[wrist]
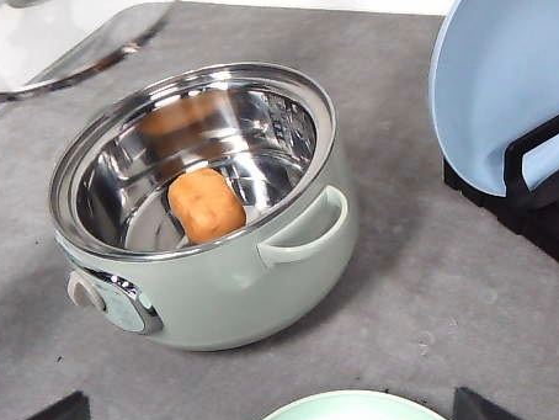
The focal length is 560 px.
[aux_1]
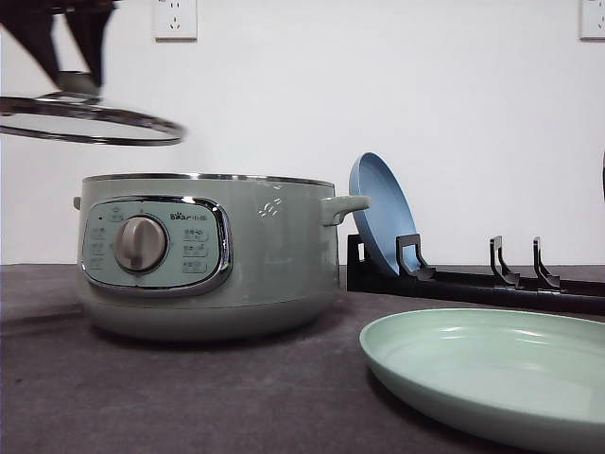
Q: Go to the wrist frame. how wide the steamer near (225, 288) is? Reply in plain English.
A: In reality, the steamer near (225, 288) is 23.0 cm wide.
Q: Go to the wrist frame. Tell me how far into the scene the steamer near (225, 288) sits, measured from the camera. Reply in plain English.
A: Seen from the camera, the steamer near (225, 288) lies at a depth of 39.7 cm.
